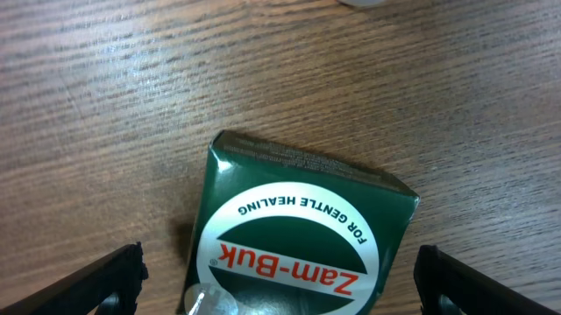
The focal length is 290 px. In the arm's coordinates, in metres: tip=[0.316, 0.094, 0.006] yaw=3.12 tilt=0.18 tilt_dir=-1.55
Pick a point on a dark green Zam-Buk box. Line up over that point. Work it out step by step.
Dark green Zam-Buk box: pixel (298, 245)
Where the gripper would land: (278, 258)
Offset right in the picture ≈ 0.006 m
Offset up in the picture ≈ 0.011 m
Picture right, in the arm's axes = (cos(yaw), sin(yaw)) = (cos(3.12), sin(3.12)) = (-1.000, 0.022)
Picture up, in the arm's axes = (-sin(yaw), cos(yaw)) = (-0.022, -1.000)
Move = offset right × picture right + offset up × picture up = 0.006 × (-1.000, 0.022) + 0.011 × (-0.022, -1.000) = (-0.006, -0.011) m
New position = tip + move = (0.316, 0.094) + (-0.006, -0.011) = (0.310, 0.083) m
Distance to move = √((-0.006)² + (-0.011)²) = 0.013 m
Lined up before the move (within 0.02 m)? 0.013 < 0.02, so yes
